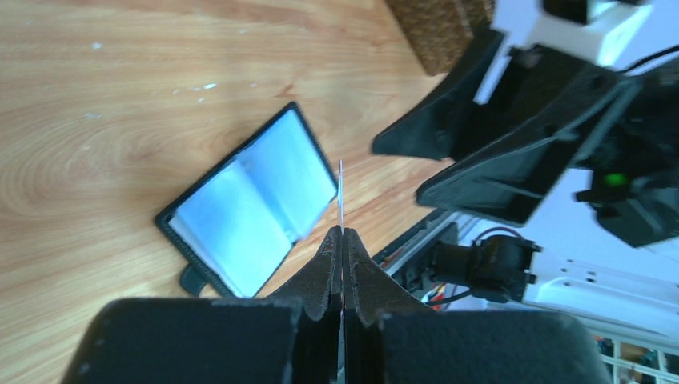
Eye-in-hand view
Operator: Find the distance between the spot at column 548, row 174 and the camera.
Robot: Roughly 20.7cm from the viewpoint.
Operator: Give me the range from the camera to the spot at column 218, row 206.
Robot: It's 25.1cm away.
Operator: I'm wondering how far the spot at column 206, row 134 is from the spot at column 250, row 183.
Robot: Just about 4.9cm.
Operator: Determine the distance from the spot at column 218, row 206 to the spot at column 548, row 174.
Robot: I get 22.0cm.
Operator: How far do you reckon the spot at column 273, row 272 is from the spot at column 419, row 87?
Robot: I'd say 35.0cm.
